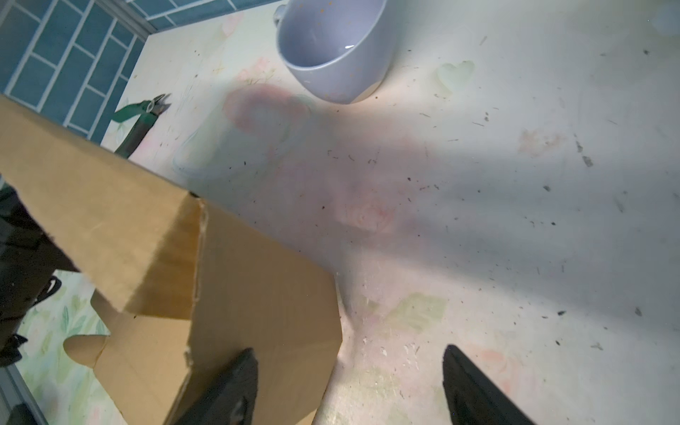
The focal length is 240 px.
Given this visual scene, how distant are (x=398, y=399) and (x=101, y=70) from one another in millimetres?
874

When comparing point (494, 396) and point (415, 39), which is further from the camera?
point (415, 39)

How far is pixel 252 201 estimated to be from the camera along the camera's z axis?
316 millimetres

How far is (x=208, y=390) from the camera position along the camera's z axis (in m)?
0.073

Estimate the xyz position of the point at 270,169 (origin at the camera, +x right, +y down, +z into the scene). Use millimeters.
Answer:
(-97, -62, 318)

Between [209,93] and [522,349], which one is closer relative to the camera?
[522,349]

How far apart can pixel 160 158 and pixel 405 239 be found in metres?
0.459

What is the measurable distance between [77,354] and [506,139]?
0.542 m

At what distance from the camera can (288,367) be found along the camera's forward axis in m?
0.130

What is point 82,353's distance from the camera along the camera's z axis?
0.305 metres

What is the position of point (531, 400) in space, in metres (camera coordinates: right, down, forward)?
(0.130, 0.116, 0.165)

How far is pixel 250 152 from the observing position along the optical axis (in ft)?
1.121

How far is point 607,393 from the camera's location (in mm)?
152

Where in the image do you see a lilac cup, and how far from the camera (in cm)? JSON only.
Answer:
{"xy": [332, 48], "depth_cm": 28.9}

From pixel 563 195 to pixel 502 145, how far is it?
59 mm

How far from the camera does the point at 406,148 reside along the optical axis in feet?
0.812

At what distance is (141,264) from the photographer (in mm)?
85

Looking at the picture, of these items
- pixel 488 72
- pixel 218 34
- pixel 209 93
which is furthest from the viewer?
pixel 218 34
